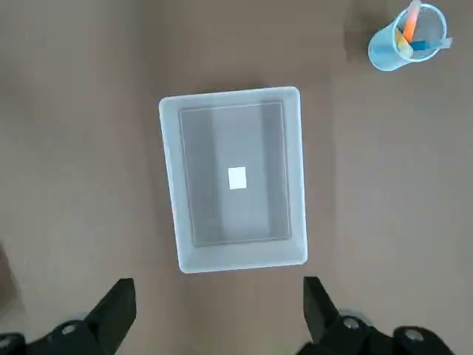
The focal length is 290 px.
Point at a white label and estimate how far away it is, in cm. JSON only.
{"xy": [237, 174], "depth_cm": 60.7}
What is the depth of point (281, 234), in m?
0.628
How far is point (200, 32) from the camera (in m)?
0.560
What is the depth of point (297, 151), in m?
0.515
